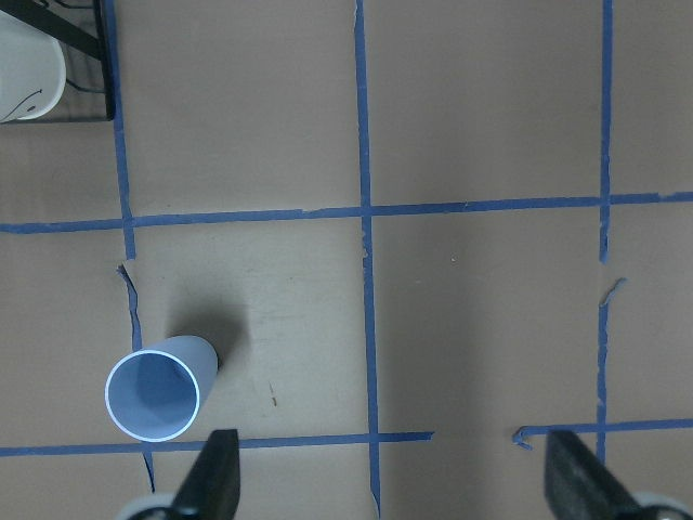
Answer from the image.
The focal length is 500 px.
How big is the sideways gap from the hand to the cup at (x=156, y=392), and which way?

204 millimetres to the left.

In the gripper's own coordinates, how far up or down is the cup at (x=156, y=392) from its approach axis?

107 millimetres down.

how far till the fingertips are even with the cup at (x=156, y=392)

319 millimetres.

